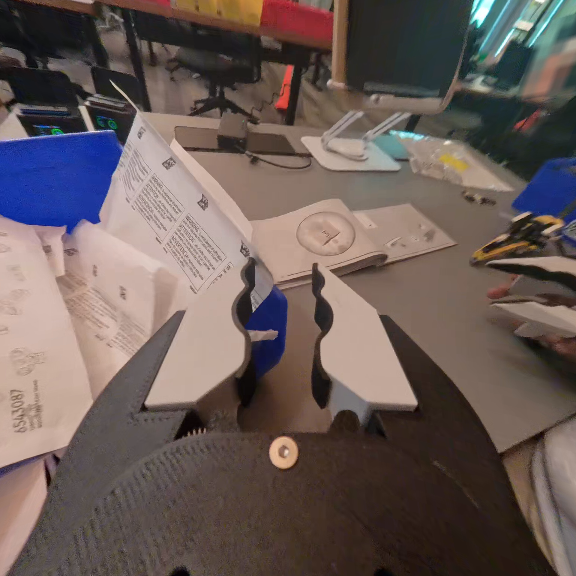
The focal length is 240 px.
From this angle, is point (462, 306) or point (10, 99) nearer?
point (462, 306)

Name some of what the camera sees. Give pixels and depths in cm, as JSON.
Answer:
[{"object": "open instruction booklet", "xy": [326, 237], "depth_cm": 35.0}, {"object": "white stand", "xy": [352, 145], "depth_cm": 62.3}]

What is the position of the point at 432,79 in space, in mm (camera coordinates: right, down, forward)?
(278, -401, 466)

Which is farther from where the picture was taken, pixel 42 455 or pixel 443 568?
pixel 42 455

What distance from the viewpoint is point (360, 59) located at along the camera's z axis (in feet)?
1.242

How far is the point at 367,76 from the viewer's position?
1.294ft

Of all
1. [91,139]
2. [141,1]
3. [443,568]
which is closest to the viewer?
[443,568]

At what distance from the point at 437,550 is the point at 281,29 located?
1.933 metres

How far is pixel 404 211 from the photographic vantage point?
47.5 cm

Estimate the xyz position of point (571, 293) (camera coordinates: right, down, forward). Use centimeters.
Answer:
(29.9, 0.6, 25.5)

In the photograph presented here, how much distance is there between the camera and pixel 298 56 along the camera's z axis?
1.456 meters

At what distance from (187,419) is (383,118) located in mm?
4347

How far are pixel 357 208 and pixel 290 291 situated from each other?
25.1 centimetres

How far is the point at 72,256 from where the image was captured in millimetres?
253

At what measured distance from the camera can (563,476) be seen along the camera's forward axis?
0.725 ft

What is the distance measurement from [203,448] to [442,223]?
0.556 m

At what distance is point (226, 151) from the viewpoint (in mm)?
502

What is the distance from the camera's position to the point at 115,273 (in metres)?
0.212
